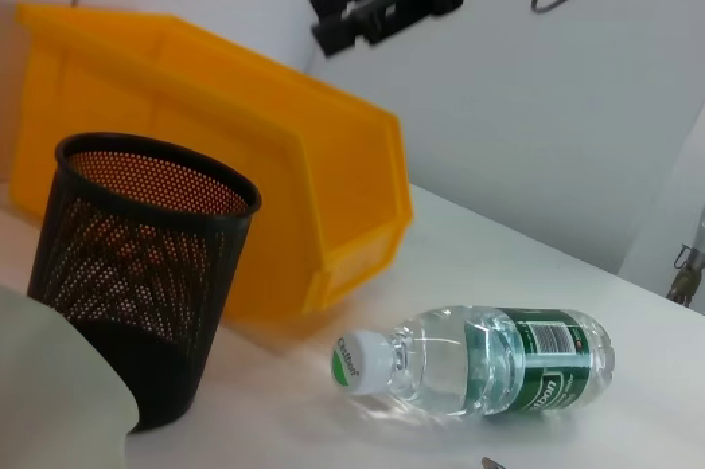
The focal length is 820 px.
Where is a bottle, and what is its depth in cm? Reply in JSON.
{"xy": [459, 360], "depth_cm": 42.5}
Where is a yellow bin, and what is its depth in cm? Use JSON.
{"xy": [320, 152], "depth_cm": 54.8}
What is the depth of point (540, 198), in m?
0.862
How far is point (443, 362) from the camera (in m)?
0.422
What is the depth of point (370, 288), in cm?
57.4
